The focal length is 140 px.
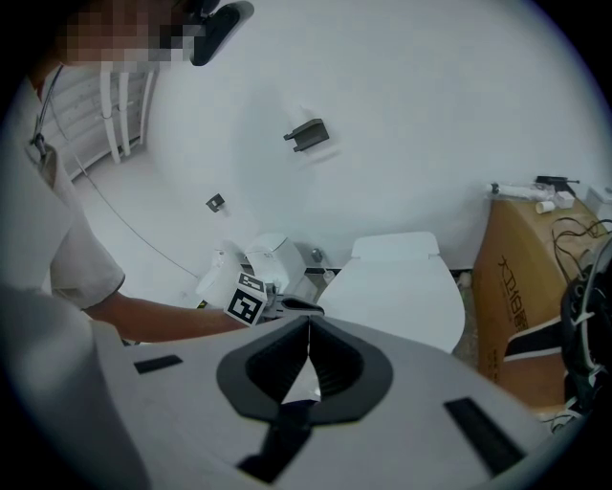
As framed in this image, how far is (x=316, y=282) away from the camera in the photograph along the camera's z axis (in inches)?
54.18

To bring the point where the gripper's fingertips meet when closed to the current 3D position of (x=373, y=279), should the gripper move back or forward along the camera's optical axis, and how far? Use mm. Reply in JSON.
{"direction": "forward", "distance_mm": 454}

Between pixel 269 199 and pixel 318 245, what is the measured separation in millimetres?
512

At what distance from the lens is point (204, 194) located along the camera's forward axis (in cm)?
133.9

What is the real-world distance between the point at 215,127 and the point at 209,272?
160.3 centimetres

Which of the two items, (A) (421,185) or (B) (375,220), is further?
(B) (375,220)

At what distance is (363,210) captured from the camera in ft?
2.503

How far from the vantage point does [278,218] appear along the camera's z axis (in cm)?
111.1

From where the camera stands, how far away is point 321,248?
1.130 metres

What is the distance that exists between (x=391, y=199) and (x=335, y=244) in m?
0.500

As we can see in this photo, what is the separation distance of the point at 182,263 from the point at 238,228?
1.311 m

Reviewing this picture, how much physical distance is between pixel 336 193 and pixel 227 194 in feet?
3.297

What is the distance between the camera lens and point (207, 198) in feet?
4.447

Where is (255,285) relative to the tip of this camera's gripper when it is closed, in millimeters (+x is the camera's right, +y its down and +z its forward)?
(-97, 25, 162)

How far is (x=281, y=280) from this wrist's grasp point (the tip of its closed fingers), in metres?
0.902

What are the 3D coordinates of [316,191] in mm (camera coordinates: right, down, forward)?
(41, -319, 815)

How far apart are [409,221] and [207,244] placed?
266.4 centimetres

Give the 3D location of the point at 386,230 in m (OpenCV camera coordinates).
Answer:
(0.452, -0.093, 0.778)

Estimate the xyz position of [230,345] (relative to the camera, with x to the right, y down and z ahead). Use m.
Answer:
(-0.041, 0.052, 0.062)

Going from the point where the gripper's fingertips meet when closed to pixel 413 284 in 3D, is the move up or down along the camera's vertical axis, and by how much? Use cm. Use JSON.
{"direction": "down", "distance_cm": 9.1}

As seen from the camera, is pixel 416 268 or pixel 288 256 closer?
pixel 416 268

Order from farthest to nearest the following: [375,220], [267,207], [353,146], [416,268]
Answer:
[267,207] → [375,220] → [353,146] → [416,268]

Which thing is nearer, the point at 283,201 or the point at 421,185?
the point at 421,185

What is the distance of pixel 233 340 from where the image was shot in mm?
67

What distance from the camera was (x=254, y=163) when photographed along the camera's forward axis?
83.5 cm

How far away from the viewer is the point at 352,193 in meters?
0.728

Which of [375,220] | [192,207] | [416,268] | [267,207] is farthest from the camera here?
[192,207]
